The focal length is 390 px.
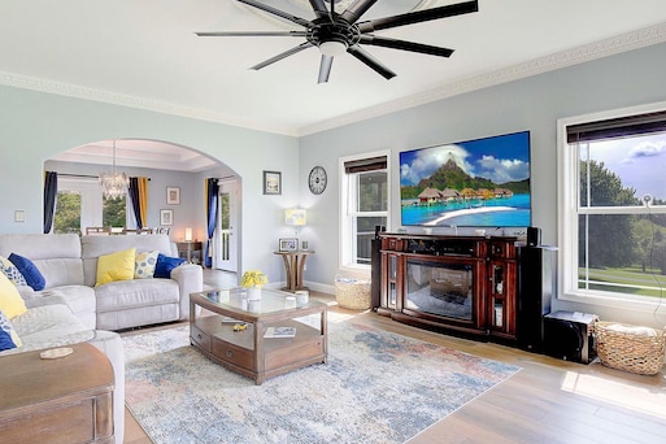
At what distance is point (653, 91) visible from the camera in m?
3.05

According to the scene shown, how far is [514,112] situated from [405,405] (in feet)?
10.1

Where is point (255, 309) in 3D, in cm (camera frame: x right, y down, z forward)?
(-59, 68, 299)

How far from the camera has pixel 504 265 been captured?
3535 mm

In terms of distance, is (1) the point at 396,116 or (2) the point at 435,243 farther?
(1) the point at 396,116

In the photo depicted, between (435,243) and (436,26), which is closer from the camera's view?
(436,26)

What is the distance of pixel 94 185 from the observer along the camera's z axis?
28.0 feet

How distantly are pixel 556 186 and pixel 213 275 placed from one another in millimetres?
6817

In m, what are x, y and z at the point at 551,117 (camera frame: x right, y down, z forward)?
(2.11, -1.01, 3.64)

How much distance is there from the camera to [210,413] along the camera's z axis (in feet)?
7.78

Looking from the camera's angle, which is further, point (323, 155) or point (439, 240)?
point (323, 155)

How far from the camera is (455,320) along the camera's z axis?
153 inches

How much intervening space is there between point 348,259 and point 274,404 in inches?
141

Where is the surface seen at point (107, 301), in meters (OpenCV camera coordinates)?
(-2.28, 0.81, 4.01)

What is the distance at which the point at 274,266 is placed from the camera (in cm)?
647

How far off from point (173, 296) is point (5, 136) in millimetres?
2440

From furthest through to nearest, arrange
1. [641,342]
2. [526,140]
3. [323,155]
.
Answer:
1. [323,155]
2. [526,140]
3. [641,342]

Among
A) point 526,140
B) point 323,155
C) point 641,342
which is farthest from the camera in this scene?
point 323,155

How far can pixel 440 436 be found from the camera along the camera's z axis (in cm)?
208

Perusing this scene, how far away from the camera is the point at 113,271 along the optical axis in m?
4.37

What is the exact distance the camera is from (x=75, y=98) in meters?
4.67

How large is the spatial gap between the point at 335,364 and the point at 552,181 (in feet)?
8.71

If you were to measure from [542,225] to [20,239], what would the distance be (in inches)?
208
